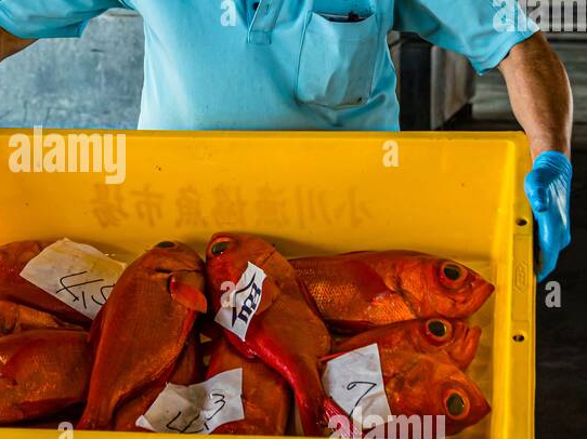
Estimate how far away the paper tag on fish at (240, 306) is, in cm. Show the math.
Opposite edges: (251, 262), (233, 335)
Physical span ~ 12.1 cm
Span in pixels = sqrt((251 - 233)**2 + (335 - 262)**2) = 75 px
Focal length ~ 1540 px
Distance from the camera = focal length * physical span / span in pixels = 1540 * 12.1 / 75 = 248.5 cm
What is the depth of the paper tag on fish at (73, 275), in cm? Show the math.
Opposite edges: (32, 257), (105, 301)
Physical span ~ 15.0 cm
Span in pixels = sqrt((105 - 32)**2 + (301 - 257)**2) = 85 px
Distance from the camera = focal length * physical span / span in pixels = 1540 * 15.0 / 85 = 271.8 cm
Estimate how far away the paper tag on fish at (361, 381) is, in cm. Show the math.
Opposite edges: (347, 351), (362, 430)
Physical span ~ 12.3 cm
Span in pixels = sqrt((362 - 347)**2 + (430 - 351)**2) = 80 px
Distance from the camera = focal length * physical span / span in pixels = 1540 * 12.3 / 80 = 236.8 cm
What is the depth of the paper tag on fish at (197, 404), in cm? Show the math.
Opposite edges: (136, 421), (242, 396)
Physical span ~ 16.7 cm
Span in pixels = sqrt((242 - 136)**2 + (421 - 396)**2) = 109 px
Distance from the camera = focal length * physical span / span in pixels = 1540 * 16.7 / 109 = 235.9 cm
